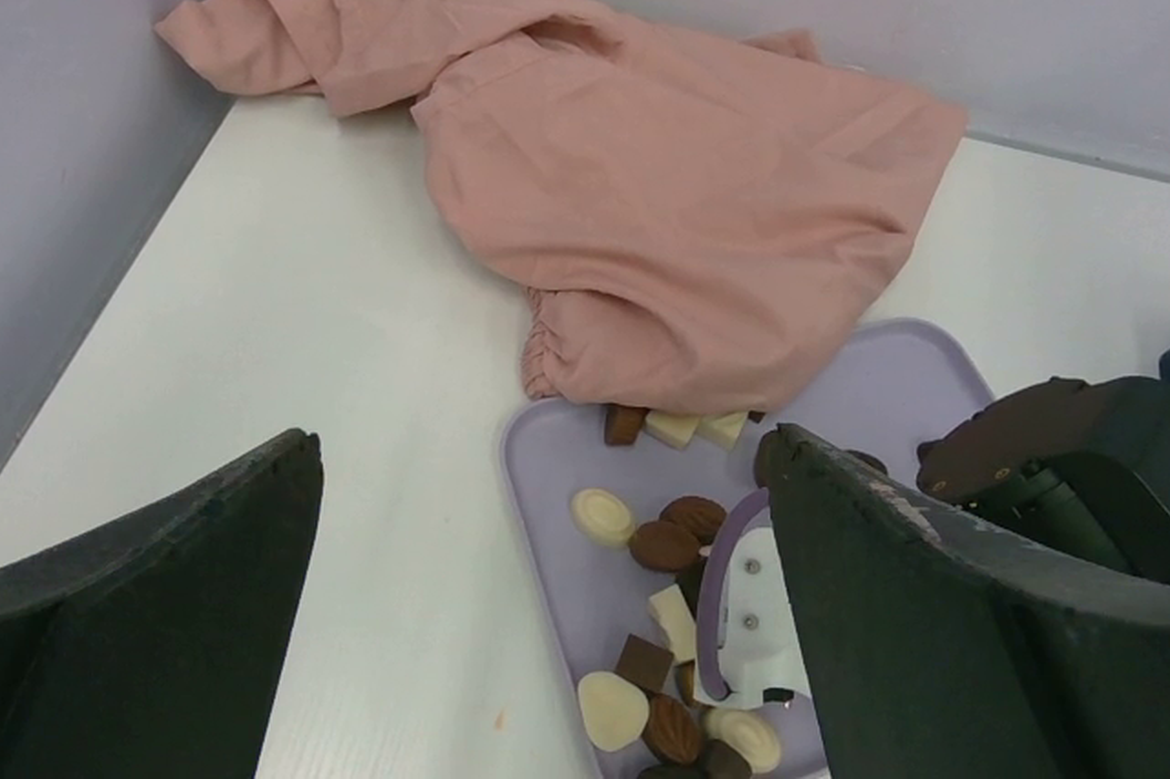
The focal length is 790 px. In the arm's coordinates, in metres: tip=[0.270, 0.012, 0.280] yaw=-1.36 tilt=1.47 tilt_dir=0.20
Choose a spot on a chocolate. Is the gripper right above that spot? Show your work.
Chocolate: pixel (645, 661)
Spot straight below the gripper: (495, 697)
Error right in the image ≈ 0.070 m
Error up in the image ≈ 0.015 m
Image right, in the arm's axes = (cos(yaw), sin(yaw)) = (cos(-1.36), sin(-1.36)) = (0.209, -0.978)
Image up, in the arm's axes = (-sin(yaw), cos(yaw)) = (0.978, 0.209)
Move = error right × image right + error up × image up = 0.070 × (0.209, -0.978) + 0.015 × (0.978, 0.209) = (0.029, -0.065) m
Goal = tip + move = (0.270, 0.012) + (0.029, -0.065) = (0.299, -0.053) m
Length of the move = √(0.029² + (-0.065)²) = 0.071 m
Lined up (within 0.02 m)? 0.071 ≥ 0.02, so no
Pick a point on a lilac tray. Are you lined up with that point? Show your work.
Lilac tray: pixel (897, 391)
Spot straight below the gripper: (495, 697)
Error right in the image ≈ 0.244 m
Error up in the image ≈ 0.179 m
Image right, in the arm's axes = (cos(yaw), sin(yaw)) = (cos(-1.36), sin(-1.36)) = (0.209, -0.978)
Image up, in the arm's axes = (-sin(yaw), cos(yaw)) = (0.978, 0.209)
Move = error right × image right + error up × image up = 0.244 × (0.209, -0.978) + 0.179 × (0.978, 0.209) = (0.226, -0.201) m
Goal = tip + move = (0.270, 0.012) + (0.226, -0.201) = (0.496, -0.189) m
Length of the move = √(0.226² + (-0.201)²) = 0.302 m
Lined up (within 0.02 m)? 0.302 ≥ 0.02, so no
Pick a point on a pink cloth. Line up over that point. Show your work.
Pink cloth: pixel (683, 176)
Spot straight below the gripper: (495, 697)
Error right in the image ≈ 0.107 m
Error up in the image ≈ 0.300 m
Image right, in the arm's axes = (cos(yaw), sin(yaw)) = (cos(-1.36), sin(-1.36)) = (0.209, -0.978)
Image up, in the arm's axes = (-sin(yaw), cos(yaw)) = (0.978, 0.209)
Move = error right × image right + error up × image up = 0.107 × (0.209, -0.978) + 0.300 × (0.978, 0.209) = (0.316, -0.042) m
Goal = tip + move = (0.270, 0.012) + (0.316, -0.042) = (0.586, -0.030) m
Length of the move = √(0.316² + (-0.042)²) = 0.319 m
Lined up to begin with (within 0.02 m)? 0.319 ≥ 0.02, so no
